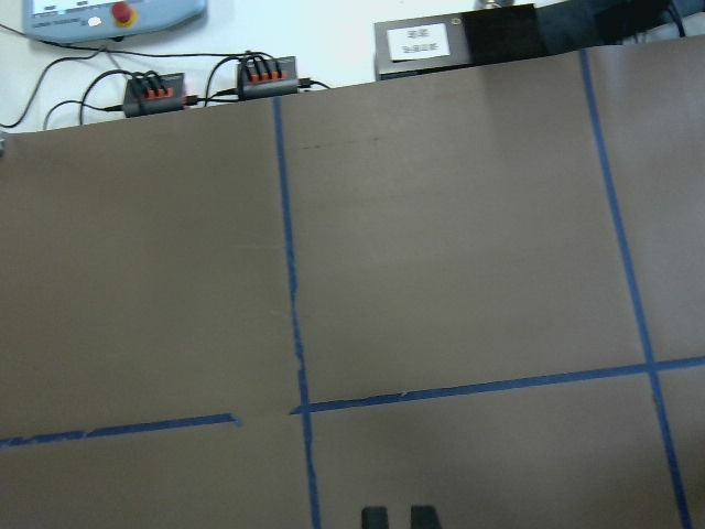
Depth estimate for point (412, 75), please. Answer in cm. Estimated at 70.3 cm.
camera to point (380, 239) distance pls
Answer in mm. Point (380, 239) sits about 629 mm away.
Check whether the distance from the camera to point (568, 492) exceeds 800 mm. no
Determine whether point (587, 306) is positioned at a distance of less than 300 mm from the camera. no
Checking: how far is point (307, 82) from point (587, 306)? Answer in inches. Around 19.6 in, point to point.
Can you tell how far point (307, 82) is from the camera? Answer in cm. Somewhere near 76.2 cm.
